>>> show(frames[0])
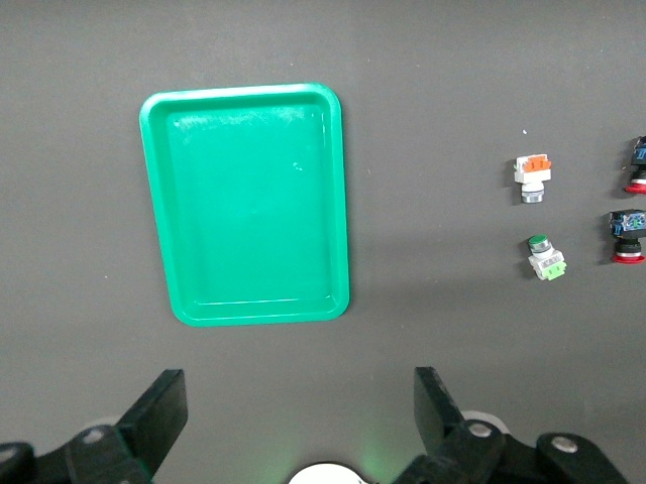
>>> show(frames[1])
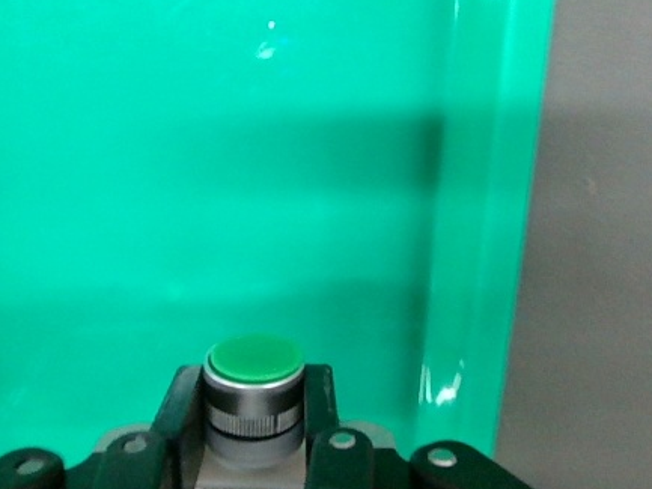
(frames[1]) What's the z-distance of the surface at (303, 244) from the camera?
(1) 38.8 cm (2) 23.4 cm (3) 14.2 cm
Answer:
(2)
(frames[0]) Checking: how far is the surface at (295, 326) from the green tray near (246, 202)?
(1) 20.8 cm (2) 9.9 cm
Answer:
(1)
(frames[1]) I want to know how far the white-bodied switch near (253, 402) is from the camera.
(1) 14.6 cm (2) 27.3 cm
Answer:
(1)
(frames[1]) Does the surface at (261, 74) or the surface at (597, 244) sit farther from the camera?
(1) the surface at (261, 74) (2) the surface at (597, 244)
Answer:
(2)
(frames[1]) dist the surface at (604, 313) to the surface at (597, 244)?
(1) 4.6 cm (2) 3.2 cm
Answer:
(2)
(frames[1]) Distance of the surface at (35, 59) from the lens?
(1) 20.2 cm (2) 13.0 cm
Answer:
(1)
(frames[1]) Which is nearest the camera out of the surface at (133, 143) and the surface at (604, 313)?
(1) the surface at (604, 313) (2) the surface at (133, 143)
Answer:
(2)
